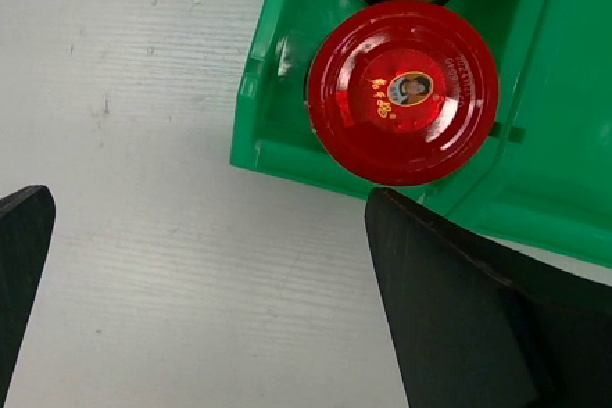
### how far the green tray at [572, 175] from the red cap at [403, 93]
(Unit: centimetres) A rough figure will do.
19

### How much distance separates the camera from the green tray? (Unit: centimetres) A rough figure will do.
31

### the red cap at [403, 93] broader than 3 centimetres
Yes

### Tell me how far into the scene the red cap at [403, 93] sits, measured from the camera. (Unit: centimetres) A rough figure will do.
19

